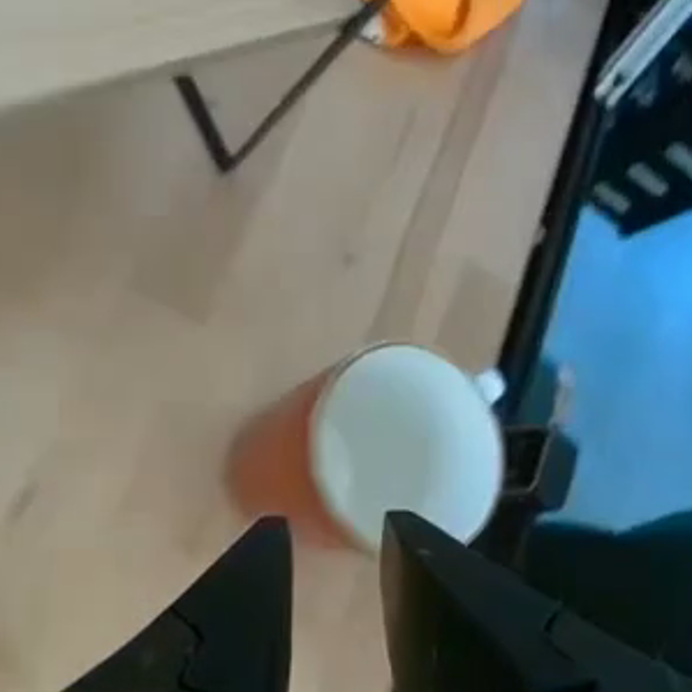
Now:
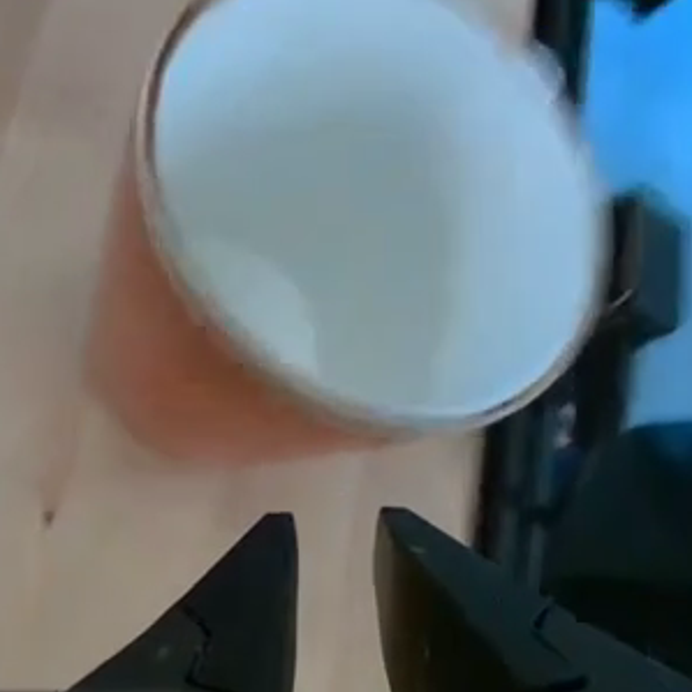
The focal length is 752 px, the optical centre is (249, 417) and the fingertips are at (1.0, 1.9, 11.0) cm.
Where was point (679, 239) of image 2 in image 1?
[575, 454]
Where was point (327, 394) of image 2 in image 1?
[357, 530]
